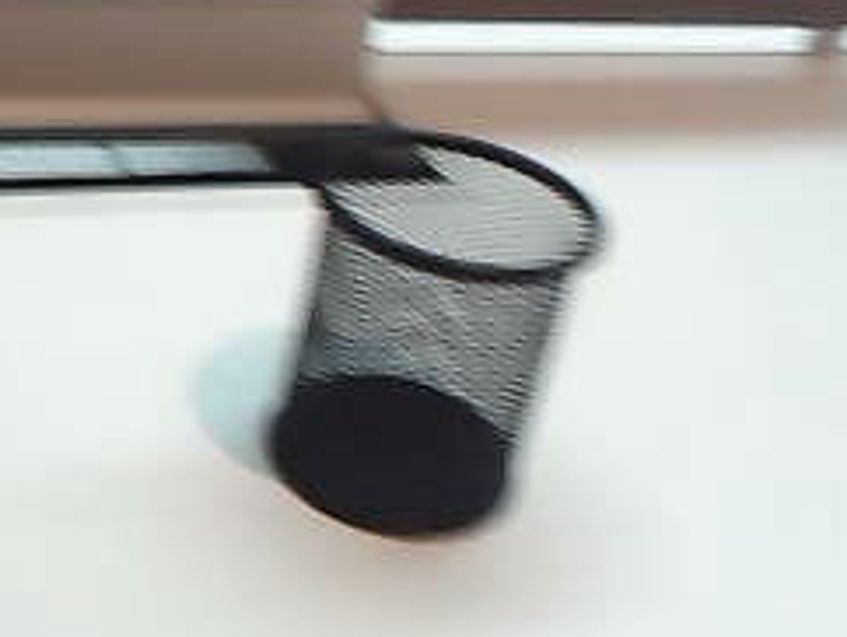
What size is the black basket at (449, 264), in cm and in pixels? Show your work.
True span ≈ 12.8 cm
Opposite edges: (342, 521), (487, 145)
Apparent span = sqrt((487 - 342)^2 + (521 - 145)^2) = 403 px
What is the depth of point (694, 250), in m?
0.69
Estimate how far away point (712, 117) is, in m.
0.83
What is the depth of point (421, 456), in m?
0.48
